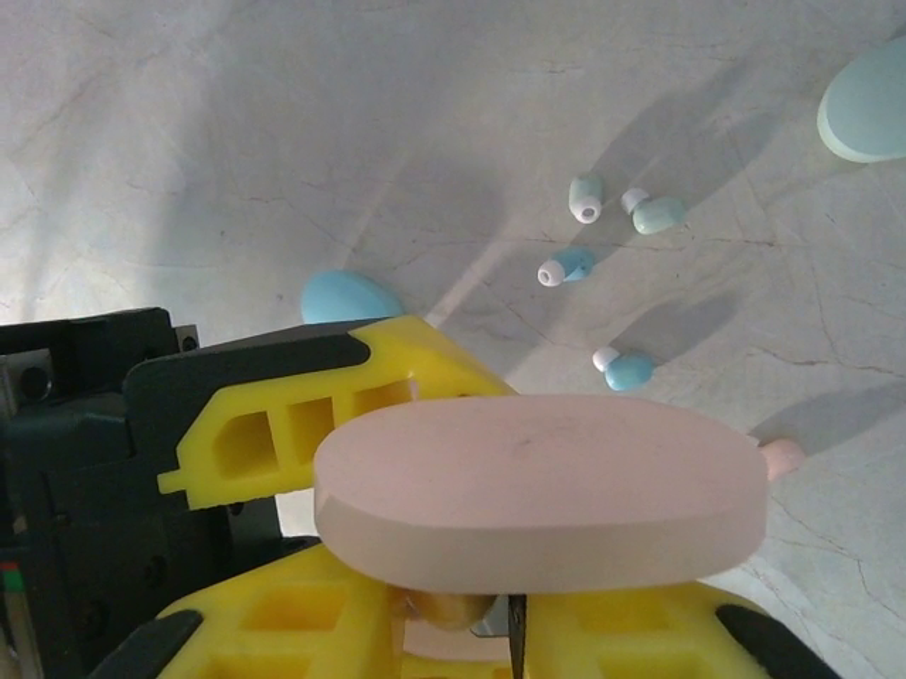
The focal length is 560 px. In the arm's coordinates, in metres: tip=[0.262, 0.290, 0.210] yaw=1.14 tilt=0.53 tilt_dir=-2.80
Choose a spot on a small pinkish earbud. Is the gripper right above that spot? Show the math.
Small pinkish earbud: at (450, 610)
Going straight down, the gripper lands at: (455, 551)
Error right in the image ≈ 0.004 m
Error up in the image ≈ -0.002 m
Image right, in the arm's axes = (cos(yaw), sin(yaw)) = (cos(1.14), sin(1.14)) = (0.418, 0.909)
Image up, in the arm's axes = (-sin(yaw), cos(yaw)) = (-0.909, 0.418)
Move = error right * image right + error up * image up = 0.004 * (0.418, 0.909) + (-0.002) * (-0.909, 0.418) = (0.003, 0.003) m
Goal = tip + move = (0.262, 0.290) + (0.003, 0.003) = (0.265, 0.293) m
Length of the move = sqrt(0.003^2 + 0.003^2) = 0.004 m
Lined up (within 0.02 m)? 0.004 < 0.02, so yes
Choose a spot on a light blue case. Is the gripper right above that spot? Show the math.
Light blue case: at (347, 297)
Going straight down, the gripper lands at: (455, 551)
Error right in the image ≈ -0.131 m
Error up in the image ≈ 0.041 m
Image right, in the arm's axes = (cos(yaw), sin(yaw)) = (cos(1.14), sin(1.14)) = (0.418, 0.909)
Image up, in the arm's axes = (-sin(yaw), cos(yaw)) = (-0.909, 0.418)
Move = error right * image right + error up * image up = -0.131 * (0.418, 0.909) + 0.041 * (-0.909, 0.418) = (-0.092, -0.102) m
Goal = tip + move = (0.262, 0.290) + (-0.092, -0.102) = (0.170, 0.188) m
Length of the move = sqrt((-0.092)^2 + (-0.102)^2) = 0.137 m
Lined up (within 0.02 m)? 0.137 >= 0.02, so no
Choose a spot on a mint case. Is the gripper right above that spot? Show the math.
Mint case: at (867, 103)
Going straight down, the gripper lands at: (455, 551)
Error right in the image ≈ 0.095 m
Error up in the image ≈ 0.110 m
Image right, in the arm's axes = (cos(yaw), sin(yaw)) = (cos(1.14), sin(1.14)) = (0.418, 0.909)
Image up, in the arm's axes = (-sin(yaw), cos(yaw)) = (-0.909, 0.418)
Move = error right * image right + error up * image up = 0.095 * (0.418, 0.909) + 0.110 * (-0.909, 0.418) = (-0.060, 0.132) m
Goal = tip + move = (0.262, 0.290) + (-0.060, 0.132) = (0.202, 0.422) m
Length of the move = sqrt((-0.060)^2 + 0.132^2) = 0.145 m
Lined up (within 0.02 m)? 0.145 >= 0.02, so no
